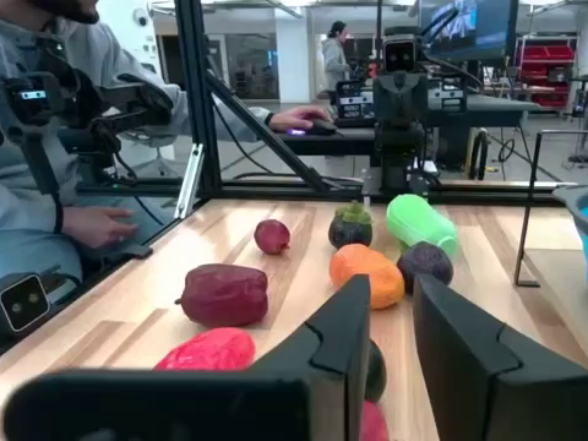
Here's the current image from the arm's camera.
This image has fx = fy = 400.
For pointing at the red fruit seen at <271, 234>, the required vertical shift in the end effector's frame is down.
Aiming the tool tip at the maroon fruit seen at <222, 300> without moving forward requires 13 centimeters to the left and 14 centimeters down.
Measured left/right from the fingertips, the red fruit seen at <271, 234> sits 12 centimeters to the left.
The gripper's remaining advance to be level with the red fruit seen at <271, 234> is 40 centimeters.
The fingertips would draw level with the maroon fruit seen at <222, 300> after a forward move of 23 centimeters.
